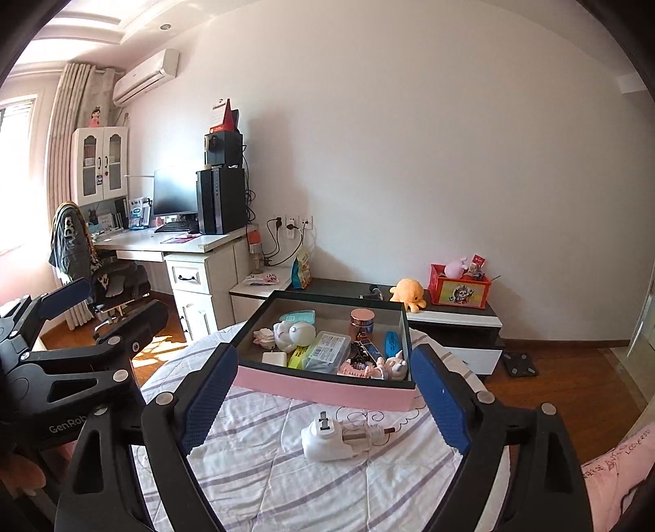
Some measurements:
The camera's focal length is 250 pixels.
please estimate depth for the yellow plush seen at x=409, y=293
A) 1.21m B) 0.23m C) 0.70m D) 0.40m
A
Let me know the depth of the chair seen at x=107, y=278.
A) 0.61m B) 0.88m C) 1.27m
C
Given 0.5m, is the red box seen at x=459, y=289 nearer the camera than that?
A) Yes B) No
B
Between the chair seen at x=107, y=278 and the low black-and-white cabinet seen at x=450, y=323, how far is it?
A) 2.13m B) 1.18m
A
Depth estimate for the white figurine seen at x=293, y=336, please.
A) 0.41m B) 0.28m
A
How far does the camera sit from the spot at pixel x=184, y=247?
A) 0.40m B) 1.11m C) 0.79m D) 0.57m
B
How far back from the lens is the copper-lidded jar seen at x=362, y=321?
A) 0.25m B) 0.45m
B
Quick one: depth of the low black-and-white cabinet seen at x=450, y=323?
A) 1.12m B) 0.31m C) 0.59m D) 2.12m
A
